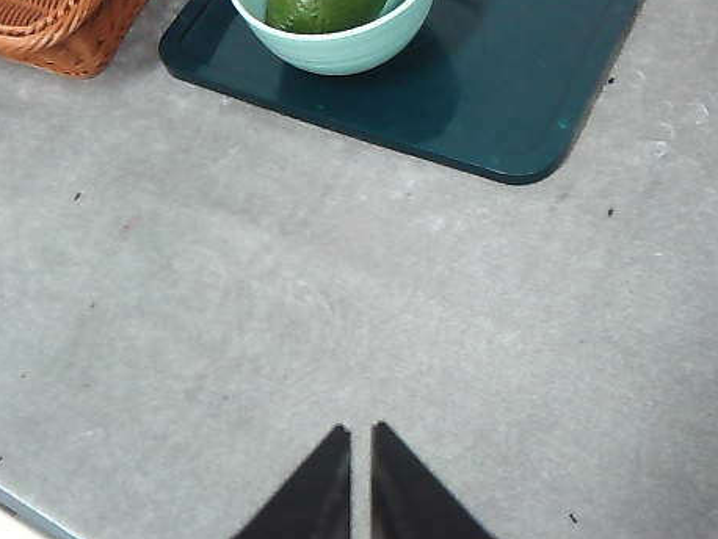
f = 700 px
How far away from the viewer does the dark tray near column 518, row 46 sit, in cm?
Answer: 41.3 centimetres
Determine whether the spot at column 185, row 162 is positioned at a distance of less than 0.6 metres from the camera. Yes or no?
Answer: yes
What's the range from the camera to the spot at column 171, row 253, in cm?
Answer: 39.0 centimetres
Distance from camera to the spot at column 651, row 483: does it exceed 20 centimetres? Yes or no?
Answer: yes
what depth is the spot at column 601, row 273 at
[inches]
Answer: 13.5 inches
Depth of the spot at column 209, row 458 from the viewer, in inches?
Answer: 13.1 inches
